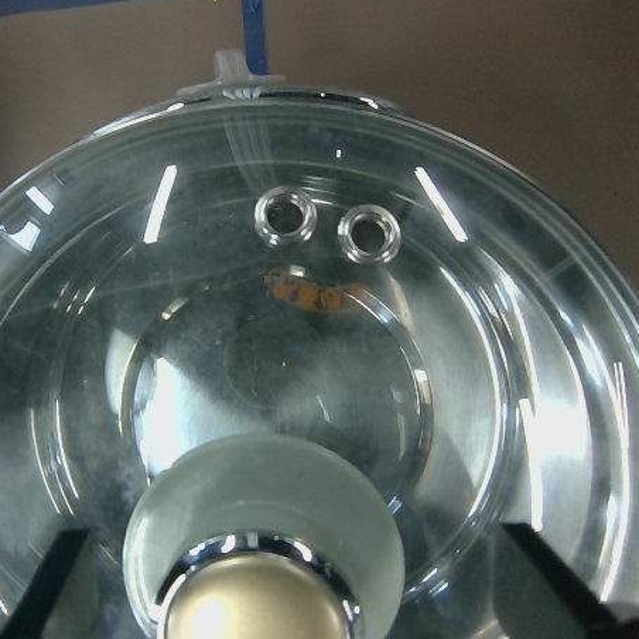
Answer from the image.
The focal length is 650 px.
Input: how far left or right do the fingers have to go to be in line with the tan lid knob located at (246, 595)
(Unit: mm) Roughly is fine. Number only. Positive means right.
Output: -11
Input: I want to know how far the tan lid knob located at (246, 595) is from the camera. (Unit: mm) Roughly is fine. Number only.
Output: 130
